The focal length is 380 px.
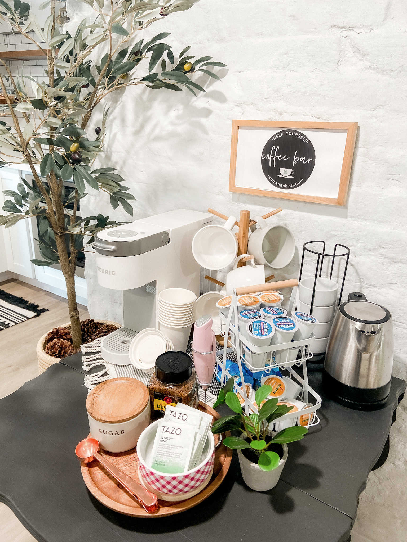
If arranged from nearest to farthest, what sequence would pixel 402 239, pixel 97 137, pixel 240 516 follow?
1. pixel 240 516
2. pixel 402 239
3. pixel 97 137

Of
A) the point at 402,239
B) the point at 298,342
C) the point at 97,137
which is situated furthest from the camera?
the point at 97,137

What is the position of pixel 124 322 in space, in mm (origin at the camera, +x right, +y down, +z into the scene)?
(-270, 177, 1321)

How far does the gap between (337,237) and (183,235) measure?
50 cm

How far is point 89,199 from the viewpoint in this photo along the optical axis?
1872mm

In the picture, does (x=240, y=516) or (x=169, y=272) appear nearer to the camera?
(x=240, y=516)

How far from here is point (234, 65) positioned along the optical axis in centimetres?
130

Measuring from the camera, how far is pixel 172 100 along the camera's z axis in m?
1.48

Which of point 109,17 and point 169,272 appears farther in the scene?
point 109,17

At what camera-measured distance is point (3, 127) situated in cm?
118

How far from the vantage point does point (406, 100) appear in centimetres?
104

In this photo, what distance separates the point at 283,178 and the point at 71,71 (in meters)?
0.77

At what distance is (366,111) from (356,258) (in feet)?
1.43

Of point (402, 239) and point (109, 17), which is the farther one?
point (109, 17)

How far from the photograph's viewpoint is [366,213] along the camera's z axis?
3.84 ft

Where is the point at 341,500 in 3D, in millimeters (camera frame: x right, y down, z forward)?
(270, 449, 752)

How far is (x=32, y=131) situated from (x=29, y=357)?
1707 millimetres

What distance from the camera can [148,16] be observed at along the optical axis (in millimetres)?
1163

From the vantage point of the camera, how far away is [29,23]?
3.78ft

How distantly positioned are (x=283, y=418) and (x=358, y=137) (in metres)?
0.82

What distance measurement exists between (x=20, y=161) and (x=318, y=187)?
8.28 feet

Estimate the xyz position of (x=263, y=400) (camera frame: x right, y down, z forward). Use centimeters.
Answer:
(13, 29, 85)

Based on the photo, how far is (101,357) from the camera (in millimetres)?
1185
